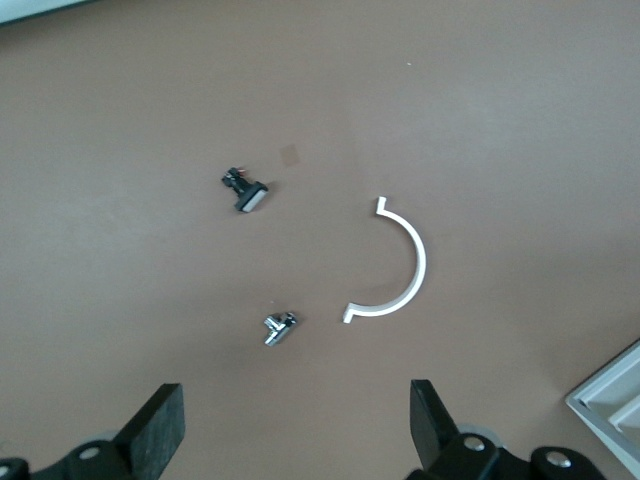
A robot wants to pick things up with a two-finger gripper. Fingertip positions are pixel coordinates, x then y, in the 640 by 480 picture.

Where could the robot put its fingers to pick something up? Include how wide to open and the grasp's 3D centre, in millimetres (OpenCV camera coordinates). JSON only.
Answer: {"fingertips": [[264, 311], [289, 336]], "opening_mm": 55, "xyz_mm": [-71, 123, 598]}

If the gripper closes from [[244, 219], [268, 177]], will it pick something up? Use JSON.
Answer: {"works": true}

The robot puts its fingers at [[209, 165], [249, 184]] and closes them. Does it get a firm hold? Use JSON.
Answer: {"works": false, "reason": "finger_hits_object"}

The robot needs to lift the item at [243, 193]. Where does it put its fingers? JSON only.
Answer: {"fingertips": [[233, 215], [266, 173]]}

